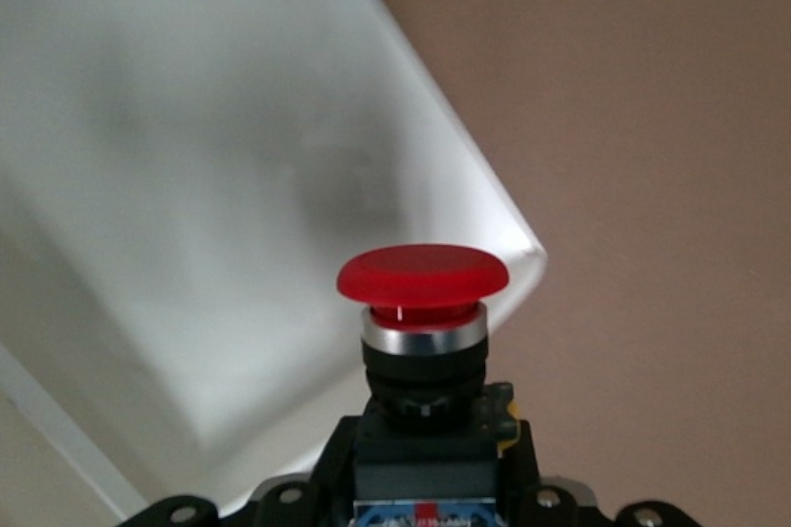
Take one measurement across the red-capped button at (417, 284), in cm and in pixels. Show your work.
True size ≈ 3.9 cm
Endpoints: (337, 287), (506, 282)
Size in the image = sqrt((506 - 337)^2 + (287 - 282)^2) = 169 px
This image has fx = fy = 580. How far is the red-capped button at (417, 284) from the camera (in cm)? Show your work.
Depth = focal length * true size / size in the image = 580 * 3.9 / 169 = 13.4 cm
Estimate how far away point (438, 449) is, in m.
0.13
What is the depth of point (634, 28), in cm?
38.7
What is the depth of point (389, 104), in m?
0.25
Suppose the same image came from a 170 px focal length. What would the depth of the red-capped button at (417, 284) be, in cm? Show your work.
Depth = focal length * true size / size in the image = 170 * 3.9 / 169 = 3.9 cm
